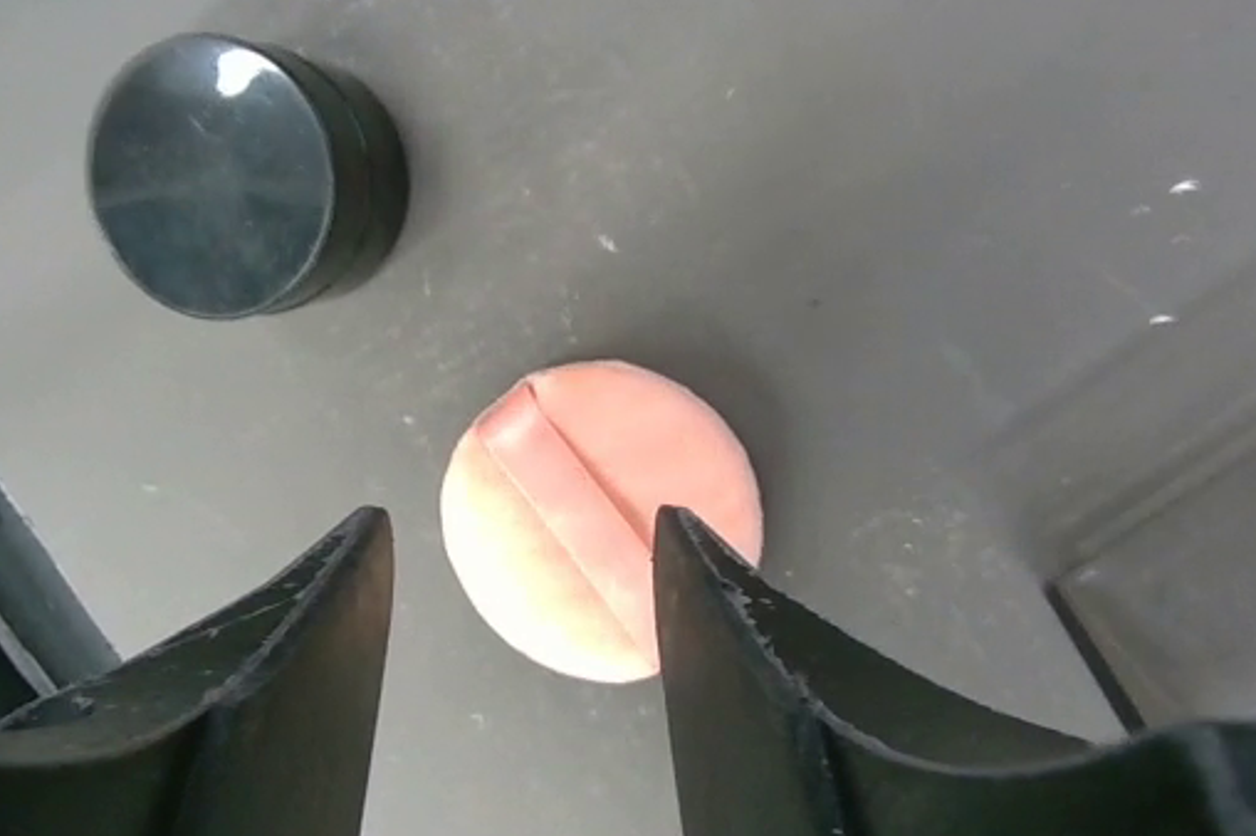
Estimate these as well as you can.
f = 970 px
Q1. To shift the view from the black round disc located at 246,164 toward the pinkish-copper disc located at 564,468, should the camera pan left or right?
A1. Right

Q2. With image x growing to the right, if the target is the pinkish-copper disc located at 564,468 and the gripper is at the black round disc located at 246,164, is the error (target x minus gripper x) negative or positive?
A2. Positive

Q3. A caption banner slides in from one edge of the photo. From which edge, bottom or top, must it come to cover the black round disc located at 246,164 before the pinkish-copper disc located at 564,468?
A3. Top

